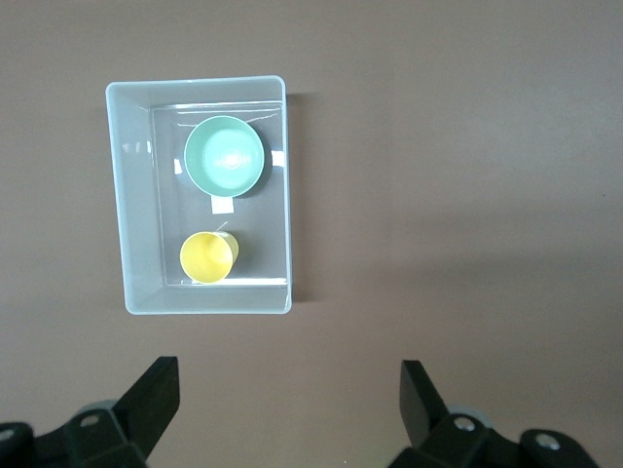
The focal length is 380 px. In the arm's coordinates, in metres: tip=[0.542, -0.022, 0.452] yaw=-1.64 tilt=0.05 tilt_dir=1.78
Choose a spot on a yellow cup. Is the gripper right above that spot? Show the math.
Yellow cup: at (206, 257)
Spot straight below the gripper: (321, 248)
Gap right in the picture ~ -0.171 m
Gap up in the picture ~ -0.005 m
Picture right, in the arm's axes = (cos(yaw), sin(yaw)) = (cos(-1.64), sin(-1.64)) = (-0.069, -0.998)
Picture up, in the arm's axes = (-sin(yaw), cos(yaw)) = (0.998, -0.069)
Move = gap right * picture right + gap up * picture up = -0.171 * (-0.069, -0.998) + (-0.005) * (0.998, -0.069) = (0.007, 0.171) m
New position = tip + move = (0.542, -0.022) + (0.007, 0.171) = (0.549, 0.149) m
Distance to move = sqrt(0.007**2 + 0.171**2) = 0.171 m
Lined up (within 0.02 m)? 0.171 >= 0.02, so no
